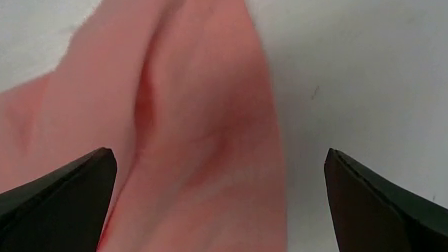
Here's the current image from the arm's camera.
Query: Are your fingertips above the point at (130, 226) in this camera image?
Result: Yes.
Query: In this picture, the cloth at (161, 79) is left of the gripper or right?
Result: The cloth? left.
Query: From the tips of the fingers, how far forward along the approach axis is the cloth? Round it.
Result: It's 0.08 metres.
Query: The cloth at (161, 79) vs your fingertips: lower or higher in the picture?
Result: In the picture, the cloth at (161, 79) appears higher than the fingertips.
